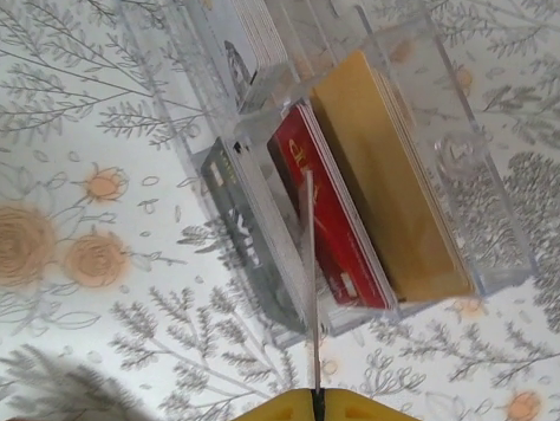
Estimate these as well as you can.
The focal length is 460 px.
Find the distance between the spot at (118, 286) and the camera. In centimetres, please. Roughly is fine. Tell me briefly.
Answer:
The z-distance from the camera to the spot at (118, 286) is 24 cm.
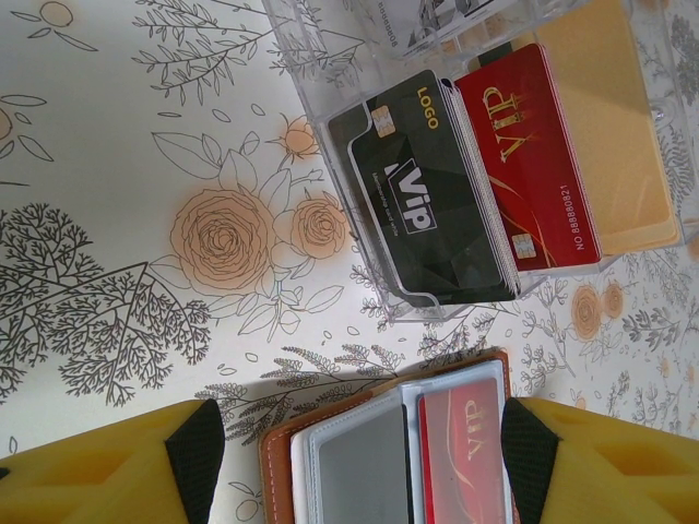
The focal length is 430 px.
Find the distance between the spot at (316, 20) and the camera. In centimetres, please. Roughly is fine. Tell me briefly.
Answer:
The z-distance from the camera to the spot at (316, 20) is 19 cm.
